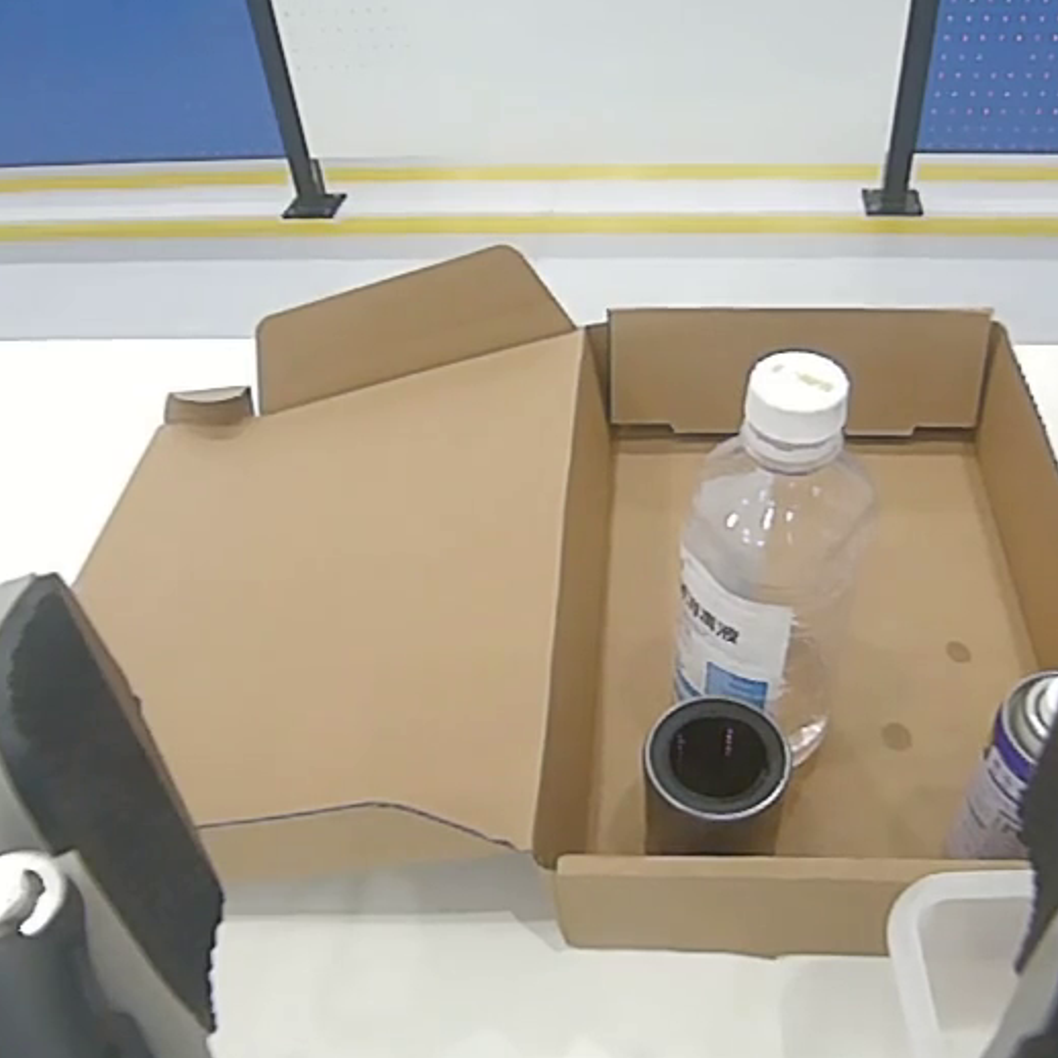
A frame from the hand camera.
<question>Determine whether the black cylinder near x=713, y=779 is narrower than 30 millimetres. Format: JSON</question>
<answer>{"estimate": false}</answer>
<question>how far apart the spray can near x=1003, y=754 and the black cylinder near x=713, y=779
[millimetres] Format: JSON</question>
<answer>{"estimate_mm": 97}</answer>
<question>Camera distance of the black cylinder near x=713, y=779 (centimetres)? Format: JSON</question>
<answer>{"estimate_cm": 35.1}</answer>
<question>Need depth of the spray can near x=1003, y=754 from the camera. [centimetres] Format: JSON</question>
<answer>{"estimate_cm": 31.6}</answer>
